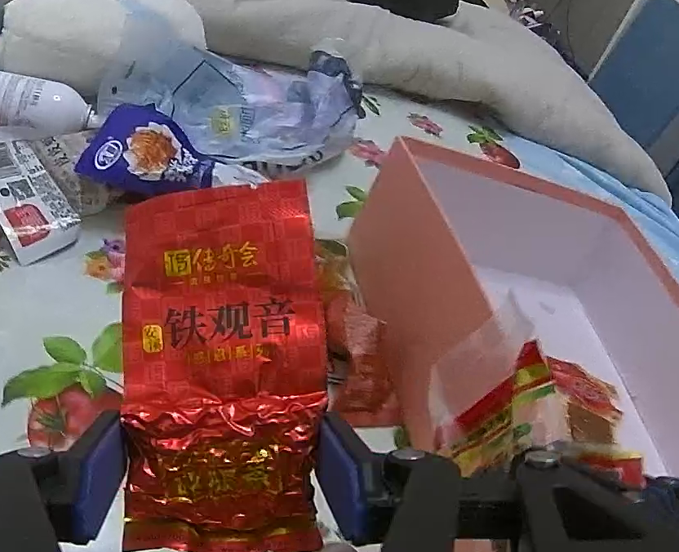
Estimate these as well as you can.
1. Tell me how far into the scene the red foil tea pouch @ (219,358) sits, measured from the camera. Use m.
About 0.153 metres.
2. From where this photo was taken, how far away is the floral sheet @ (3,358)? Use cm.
That's 32.8 centimetres.
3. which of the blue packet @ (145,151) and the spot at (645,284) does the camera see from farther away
Probably the spot at (645,284).
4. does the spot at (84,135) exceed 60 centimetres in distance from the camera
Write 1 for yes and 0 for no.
0
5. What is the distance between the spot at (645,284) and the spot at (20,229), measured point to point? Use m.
I get 0.588 metres.
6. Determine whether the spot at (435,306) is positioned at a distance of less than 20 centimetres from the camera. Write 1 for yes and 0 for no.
0
